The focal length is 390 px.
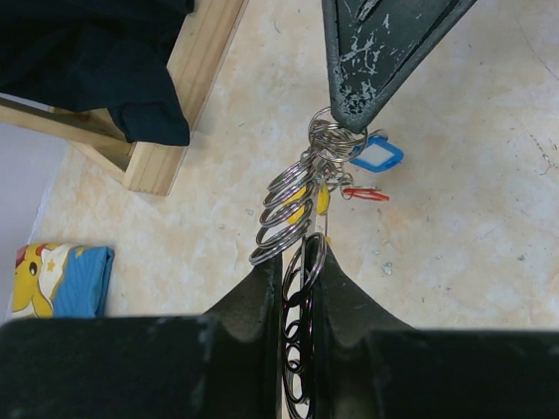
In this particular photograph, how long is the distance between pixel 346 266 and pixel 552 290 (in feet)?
0.459

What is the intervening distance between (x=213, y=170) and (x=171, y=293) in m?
0.142

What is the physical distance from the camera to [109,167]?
432 mm

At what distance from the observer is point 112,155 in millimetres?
456

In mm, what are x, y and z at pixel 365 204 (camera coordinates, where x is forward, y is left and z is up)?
(306, -69, 4)

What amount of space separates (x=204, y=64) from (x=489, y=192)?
0.302 meters

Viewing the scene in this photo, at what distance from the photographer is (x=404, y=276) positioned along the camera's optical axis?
0.926ft

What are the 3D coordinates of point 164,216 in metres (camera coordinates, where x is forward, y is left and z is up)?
(0.448, 0.131, -0.008)

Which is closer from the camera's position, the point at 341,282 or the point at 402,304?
the point at 341,282

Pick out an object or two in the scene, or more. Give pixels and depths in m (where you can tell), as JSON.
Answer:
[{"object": "blue-headed key", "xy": [378, 155], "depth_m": 0.225}, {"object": "keyring", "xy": [292, 205]}]

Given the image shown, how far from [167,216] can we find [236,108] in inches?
5.77

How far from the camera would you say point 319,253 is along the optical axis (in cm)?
11.9

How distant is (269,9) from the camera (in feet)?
1.281

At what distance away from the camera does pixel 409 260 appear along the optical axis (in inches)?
11.08

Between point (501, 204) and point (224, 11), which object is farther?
point (224, 11)

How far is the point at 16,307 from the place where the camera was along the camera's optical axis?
0.562m

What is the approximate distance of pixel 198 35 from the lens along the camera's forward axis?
0.385 meters

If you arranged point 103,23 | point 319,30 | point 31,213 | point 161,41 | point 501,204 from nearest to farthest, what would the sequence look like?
point 501,204
point 319,30
point 161,41
point 103,23
point 31,213
